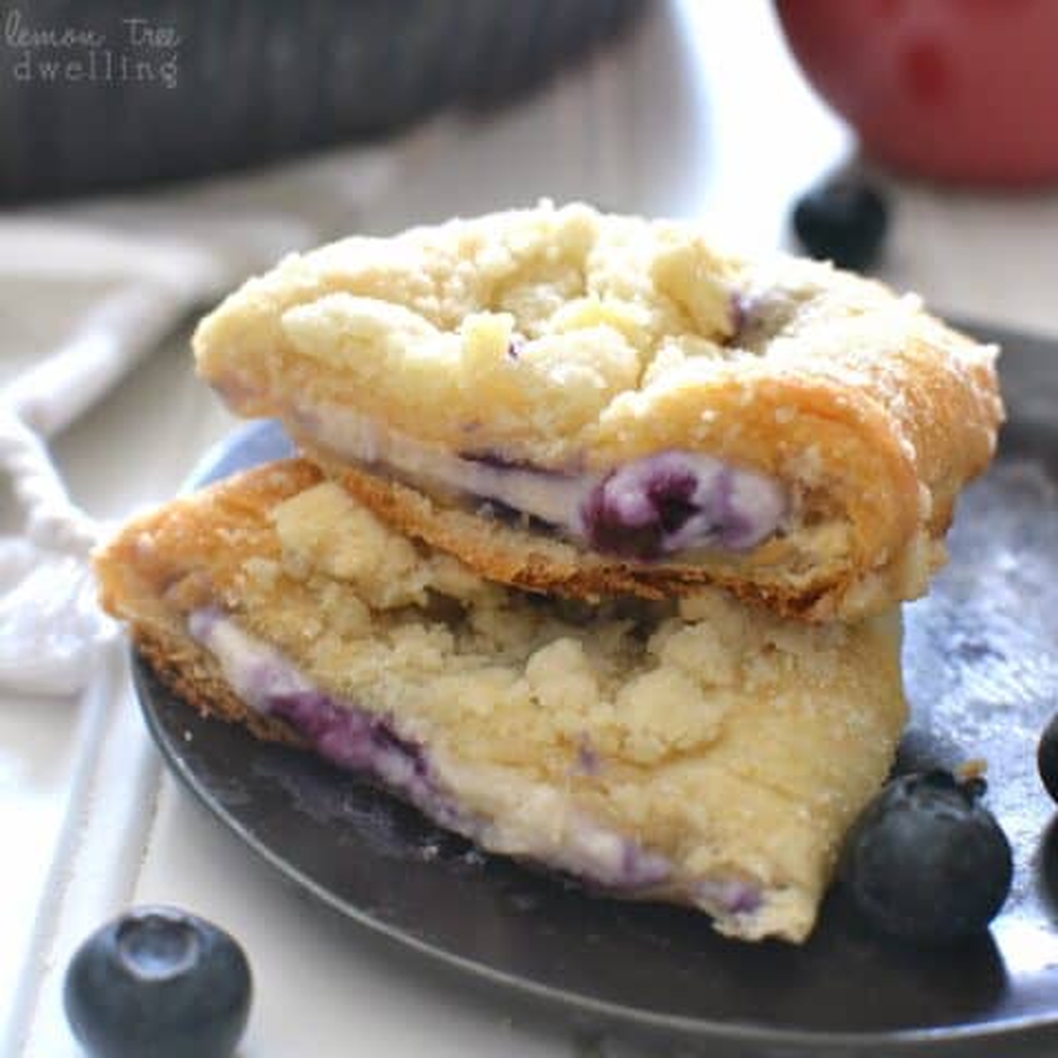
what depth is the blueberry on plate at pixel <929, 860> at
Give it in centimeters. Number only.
30.2
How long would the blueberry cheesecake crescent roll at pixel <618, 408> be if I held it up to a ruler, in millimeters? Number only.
74
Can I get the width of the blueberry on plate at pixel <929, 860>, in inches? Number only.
0.6
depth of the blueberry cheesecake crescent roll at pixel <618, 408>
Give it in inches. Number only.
12.7
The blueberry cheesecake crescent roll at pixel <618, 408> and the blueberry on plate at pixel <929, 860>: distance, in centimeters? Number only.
5.1
